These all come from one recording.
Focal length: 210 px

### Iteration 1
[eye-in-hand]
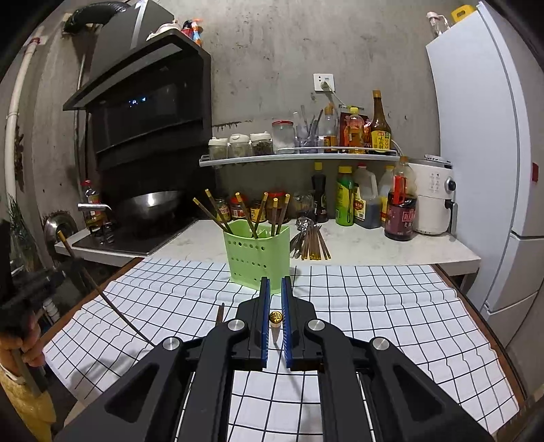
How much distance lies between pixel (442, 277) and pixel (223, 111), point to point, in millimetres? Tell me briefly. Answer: Best guess: 1030 mm.
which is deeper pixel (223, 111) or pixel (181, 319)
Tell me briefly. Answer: pixel (223, 111)

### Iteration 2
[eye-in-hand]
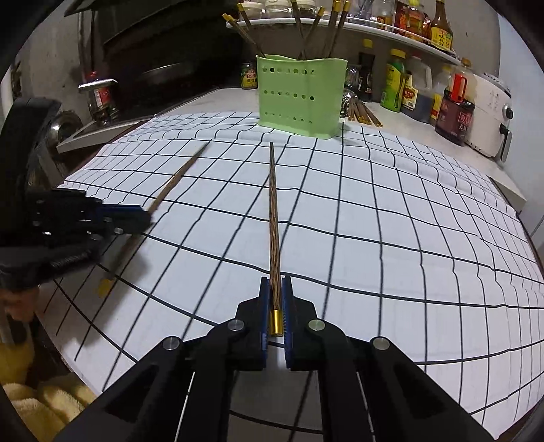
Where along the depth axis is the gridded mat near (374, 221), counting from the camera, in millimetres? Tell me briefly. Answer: 175 mm from the camera.
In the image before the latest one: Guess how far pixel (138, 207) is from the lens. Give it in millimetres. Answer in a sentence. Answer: That's 802 mm.
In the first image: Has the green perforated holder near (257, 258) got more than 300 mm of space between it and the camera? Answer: Yes.
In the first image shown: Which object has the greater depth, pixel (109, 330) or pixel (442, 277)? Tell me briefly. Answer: Pixel (442, 277), by depth.
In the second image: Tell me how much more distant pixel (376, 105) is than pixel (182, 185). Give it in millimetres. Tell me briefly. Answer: Roughly 356 mm.
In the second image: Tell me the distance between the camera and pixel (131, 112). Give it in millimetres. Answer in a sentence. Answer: I'd estimate 567 mm.
